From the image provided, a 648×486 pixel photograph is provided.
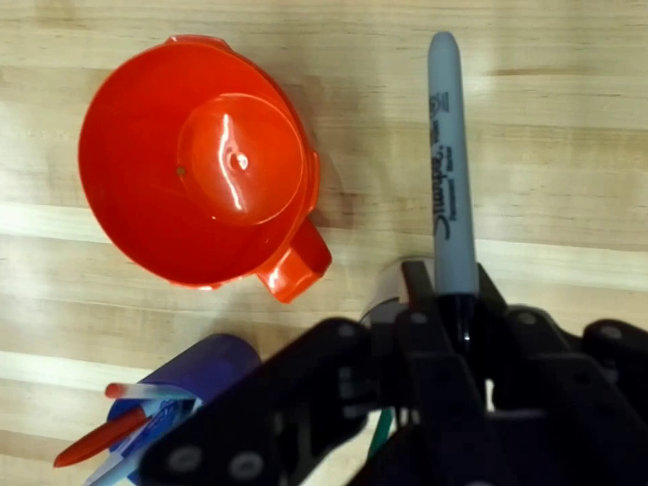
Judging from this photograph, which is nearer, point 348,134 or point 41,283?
point 348,134

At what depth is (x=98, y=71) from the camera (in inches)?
14.58

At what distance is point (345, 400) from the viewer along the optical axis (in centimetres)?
11.8

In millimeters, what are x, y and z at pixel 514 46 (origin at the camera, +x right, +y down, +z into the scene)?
(121, -124, 307)

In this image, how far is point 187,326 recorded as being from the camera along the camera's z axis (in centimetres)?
40.5

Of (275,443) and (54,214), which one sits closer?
(275,443)

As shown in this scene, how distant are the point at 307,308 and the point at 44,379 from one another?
25.2 cm

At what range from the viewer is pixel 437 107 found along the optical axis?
0.17 metres

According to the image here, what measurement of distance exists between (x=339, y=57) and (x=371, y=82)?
1.06 inches

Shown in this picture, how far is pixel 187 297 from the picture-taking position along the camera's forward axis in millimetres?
398

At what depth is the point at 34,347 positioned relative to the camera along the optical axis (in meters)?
0.44

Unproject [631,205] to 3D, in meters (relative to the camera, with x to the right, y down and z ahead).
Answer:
(0.201, -0.025, 0.312)

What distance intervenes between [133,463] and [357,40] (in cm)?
29.6

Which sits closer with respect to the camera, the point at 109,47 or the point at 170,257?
the point at 170,257

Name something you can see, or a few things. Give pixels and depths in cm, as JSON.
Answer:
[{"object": "mug", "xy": [131, 169], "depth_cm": 33.1}, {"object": "black pen", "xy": [453, 163], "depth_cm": 16.5}]

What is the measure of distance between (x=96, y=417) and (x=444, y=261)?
406mm

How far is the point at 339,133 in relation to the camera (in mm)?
342

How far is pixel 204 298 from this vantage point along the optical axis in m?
0.40
